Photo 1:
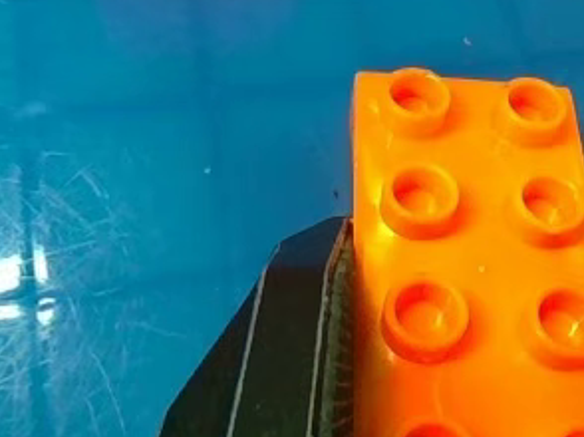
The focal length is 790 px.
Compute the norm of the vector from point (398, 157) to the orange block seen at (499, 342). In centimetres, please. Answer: 3 cm
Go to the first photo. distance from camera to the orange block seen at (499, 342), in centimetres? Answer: 9 cm
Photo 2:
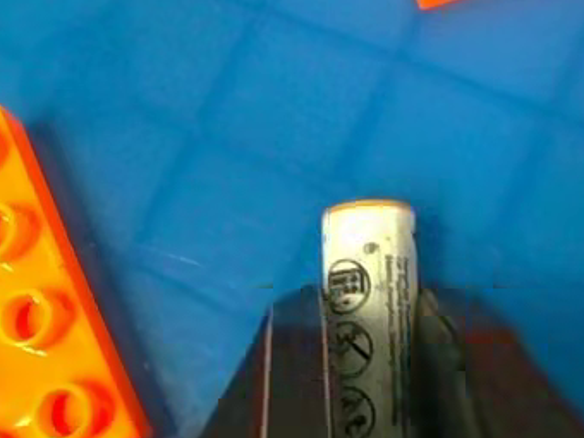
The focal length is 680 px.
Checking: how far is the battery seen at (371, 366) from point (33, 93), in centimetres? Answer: 8 cm
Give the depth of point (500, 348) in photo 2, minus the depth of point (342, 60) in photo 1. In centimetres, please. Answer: -4 cm
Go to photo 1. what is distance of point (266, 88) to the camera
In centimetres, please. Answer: 12 cm
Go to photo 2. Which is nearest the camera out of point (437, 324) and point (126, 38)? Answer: Point (437, 324)
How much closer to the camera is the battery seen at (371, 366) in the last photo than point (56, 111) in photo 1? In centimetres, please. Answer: 2 cm
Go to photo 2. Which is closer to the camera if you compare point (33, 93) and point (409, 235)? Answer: Point (409, 235)
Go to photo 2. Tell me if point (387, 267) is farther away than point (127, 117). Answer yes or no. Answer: No
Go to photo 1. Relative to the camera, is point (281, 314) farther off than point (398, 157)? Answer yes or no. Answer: No
